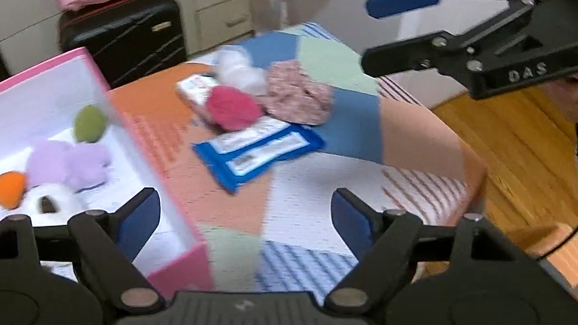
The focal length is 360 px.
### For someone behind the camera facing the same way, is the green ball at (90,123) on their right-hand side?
no

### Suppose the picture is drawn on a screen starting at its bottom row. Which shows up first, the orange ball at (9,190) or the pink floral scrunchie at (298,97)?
the orange ball

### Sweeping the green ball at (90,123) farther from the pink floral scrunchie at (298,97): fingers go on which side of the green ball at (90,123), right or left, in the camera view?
right

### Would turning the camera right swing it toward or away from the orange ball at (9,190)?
away from

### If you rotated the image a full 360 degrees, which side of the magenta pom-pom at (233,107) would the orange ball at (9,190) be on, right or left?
left

